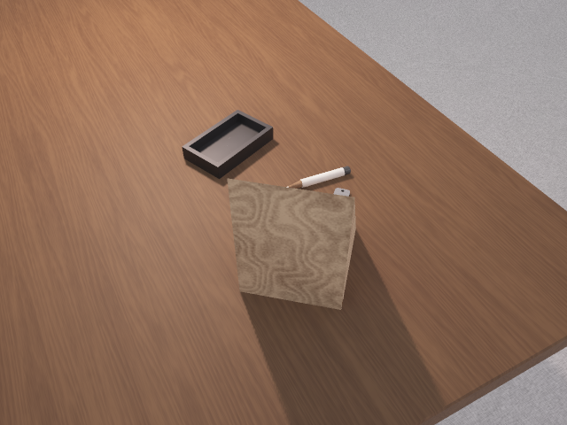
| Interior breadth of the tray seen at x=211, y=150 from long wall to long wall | 53 mm |
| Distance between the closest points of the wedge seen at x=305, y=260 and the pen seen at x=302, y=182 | 42 mm |
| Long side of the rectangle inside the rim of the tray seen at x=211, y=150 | 95 mm |
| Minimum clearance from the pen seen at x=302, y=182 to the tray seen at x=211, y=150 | 79 mm |
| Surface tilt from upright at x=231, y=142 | 90° |
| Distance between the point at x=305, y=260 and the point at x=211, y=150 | 275 mm |
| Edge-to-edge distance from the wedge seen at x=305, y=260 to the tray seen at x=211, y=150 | 88 mm |
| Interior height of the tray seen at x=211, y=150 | 14 mm |
